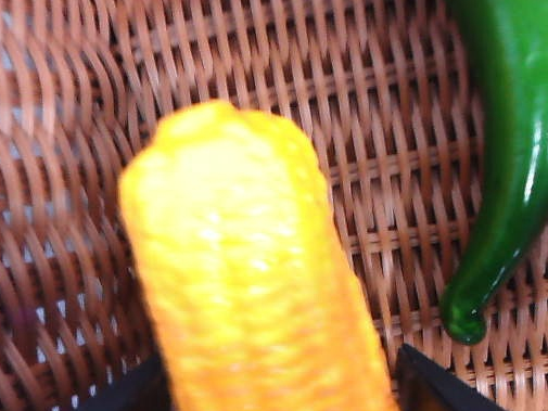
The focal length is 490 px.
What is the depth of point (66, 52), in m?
0.122
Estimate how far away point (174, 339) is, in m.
0.099
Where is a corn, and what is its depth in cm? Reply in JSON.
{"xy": [257, 339], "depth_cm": 9.4}
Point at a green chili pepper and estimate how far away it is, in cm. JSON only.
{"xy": [513, 155], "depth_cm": 12.0}
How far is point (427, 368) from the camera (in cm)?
10.5
